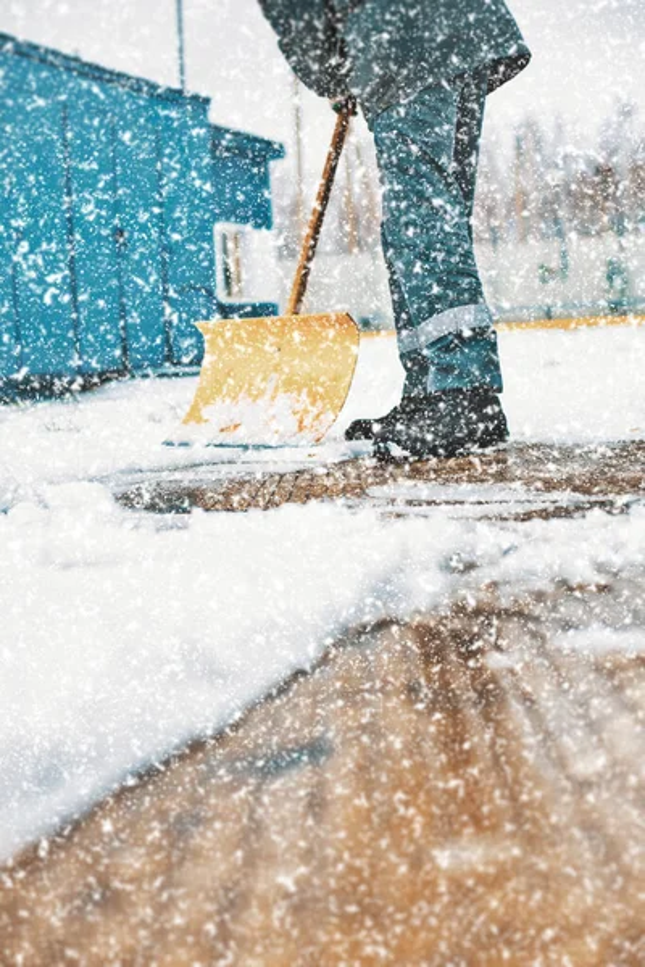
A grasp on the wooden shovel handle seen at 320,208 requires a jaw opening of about 3 cm.
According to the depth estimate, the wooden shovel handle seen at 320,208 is 286 cm from the camera.
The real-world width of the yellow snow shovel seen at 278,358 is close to 38 cm.
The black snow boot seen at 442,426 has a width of 13 cm.
